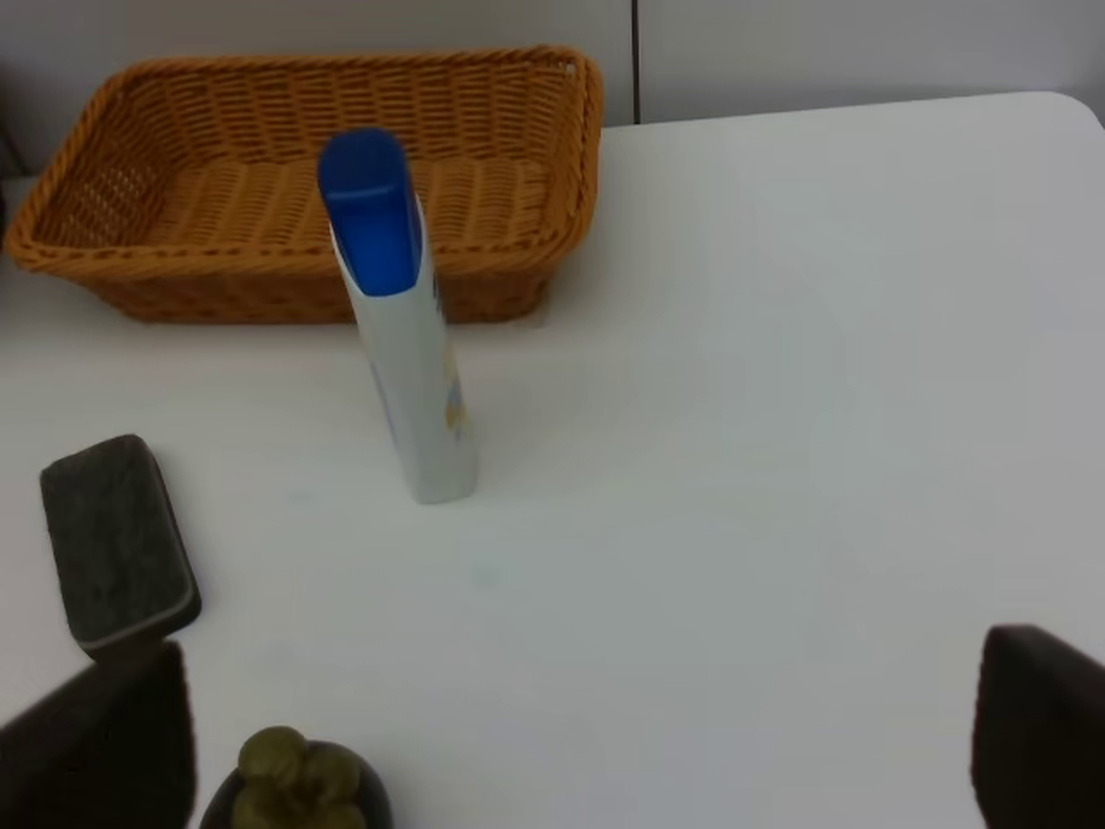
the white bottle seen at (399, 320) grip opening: 3 centimeters
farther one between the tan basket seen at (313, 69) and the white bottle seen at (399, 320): the tan basket
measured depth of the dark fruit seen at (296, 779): 32 centimeters
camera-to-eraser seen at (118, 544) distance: 44 centimeters
